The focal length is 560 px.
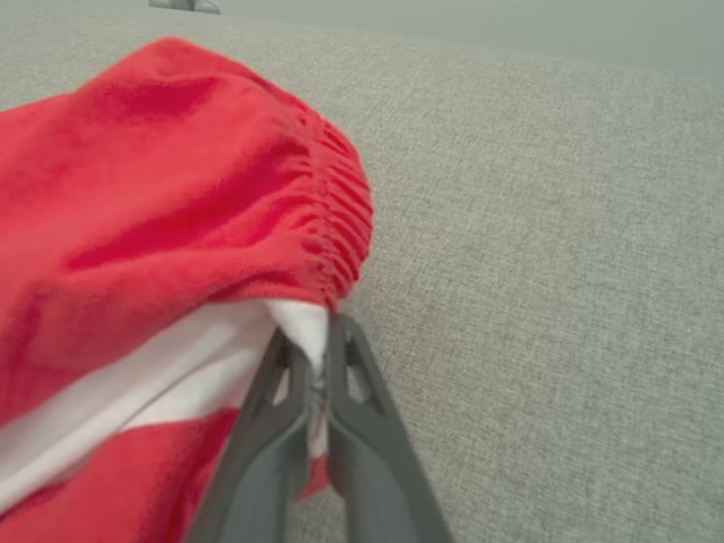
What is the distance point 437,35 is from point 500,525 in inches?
22.61

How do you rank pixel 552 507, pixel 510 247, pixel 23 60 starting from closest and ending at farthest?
pixel 552 507 → pixel 510 247 → pixel 23 60

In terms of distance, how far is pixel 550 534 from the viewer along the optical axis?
138 mm

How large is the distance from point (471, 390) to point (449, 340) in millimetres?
18

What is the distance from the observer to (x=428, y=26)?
616mm

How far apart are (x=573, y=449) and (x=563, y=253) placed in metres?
0.074

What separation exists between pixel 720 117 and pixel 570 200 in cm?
10.4

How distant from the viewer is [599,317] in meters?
0.182

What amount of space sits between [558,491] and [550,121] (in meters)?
0.175

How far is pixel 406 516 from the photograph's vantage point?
0.064 m

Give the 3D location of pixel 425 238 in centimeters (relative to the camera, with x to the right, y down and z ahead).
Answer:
(2.2, -1.2, 20.6)

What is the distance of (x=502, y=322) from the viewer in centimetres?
18.0

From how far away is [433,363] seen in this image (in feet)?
0.553

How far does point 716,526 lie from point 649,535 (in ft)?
0.055

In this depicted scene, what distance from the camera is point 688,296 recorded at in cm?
19.0

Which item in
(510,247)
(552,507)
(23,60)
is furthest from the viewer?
(23,60)

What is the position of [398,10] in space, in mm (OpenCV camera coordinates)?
(38, -280, 617)

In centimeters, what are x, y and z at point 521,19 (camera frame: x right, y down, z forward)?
(15.7, -24.9, 57.9)

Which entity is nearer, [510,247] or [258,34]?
[510,247]

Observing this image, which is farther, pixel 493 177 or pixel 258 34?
pixel 258 34

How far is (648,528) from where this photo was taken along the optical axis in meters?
0.140

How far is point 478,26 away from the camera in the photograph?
59.9cm

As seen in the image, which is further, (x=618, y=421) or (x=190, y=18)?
(x=190, y=18)
